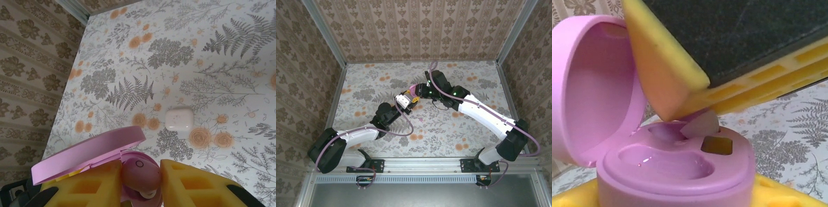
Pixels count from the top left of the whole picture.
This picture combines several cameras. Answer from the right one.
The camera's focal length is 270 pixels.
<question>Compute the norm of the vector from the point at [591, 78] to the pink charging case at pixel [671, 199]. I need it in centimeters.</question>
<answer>4.9 centimeters.</answer>
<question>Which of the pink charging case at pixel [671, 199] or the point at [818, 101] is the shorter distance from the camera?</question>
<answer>The pink charging case at pixel [671, 199].</answer>
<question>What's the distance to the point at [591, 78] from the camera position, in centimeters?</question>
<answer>8.3 centimeters.</answer>
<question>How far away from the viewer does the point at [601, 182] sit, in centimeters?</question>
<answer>6.0 centimeters.</answer>
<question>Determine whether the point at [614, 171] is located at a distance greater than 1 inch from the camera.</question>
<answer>Yes.</answer>
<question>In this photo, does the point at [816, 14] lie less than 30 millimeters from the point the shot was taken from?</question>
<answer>No.</answer>
